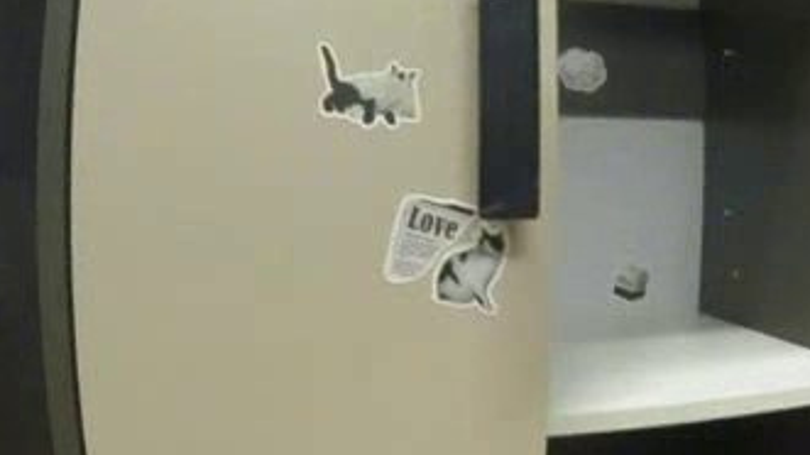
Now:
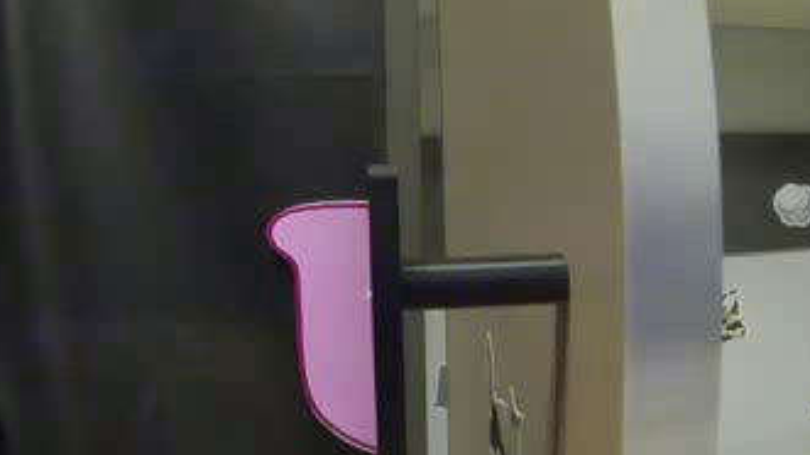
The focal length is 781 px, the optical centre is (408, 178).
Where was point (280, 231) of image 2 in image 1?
hidden
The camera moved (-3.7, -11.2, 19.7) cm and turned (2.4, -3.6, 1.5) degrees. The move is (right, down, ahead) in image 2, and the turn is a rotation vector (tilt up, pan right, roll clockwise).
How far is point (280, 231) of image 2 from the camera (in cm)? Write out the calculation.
In image 1: hidden, so can't triangulate
Depth ≈ 32.5 cm
